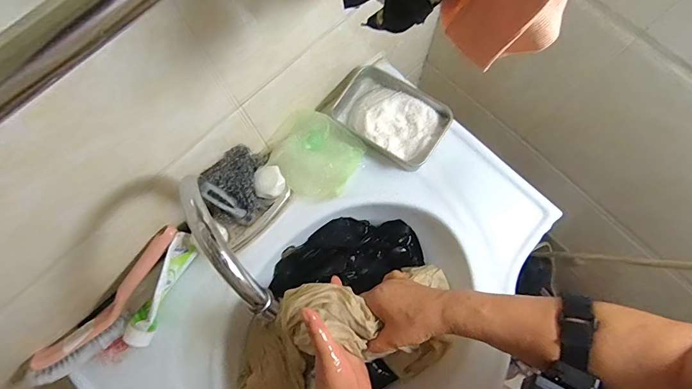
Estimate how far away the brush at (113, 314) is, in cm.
48.5
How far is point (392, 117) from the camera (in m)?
0.516
